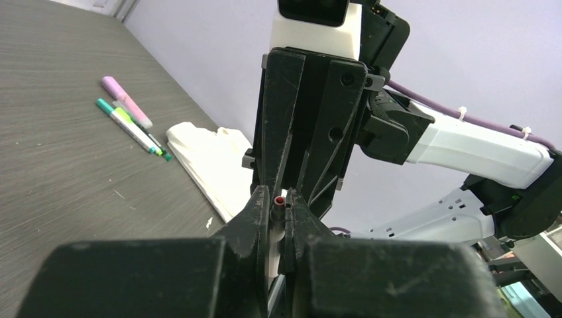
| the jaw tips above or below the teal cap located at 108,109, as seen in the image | below |
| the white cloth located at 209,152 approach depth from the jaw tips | 297 mm |
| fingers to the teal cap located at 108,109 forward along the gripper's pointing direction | 287 mm |
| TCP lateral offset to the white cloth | left: 139 mm |
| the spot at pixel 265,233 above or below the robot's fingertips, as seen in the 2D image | below |
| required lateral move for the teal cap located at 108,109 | left |
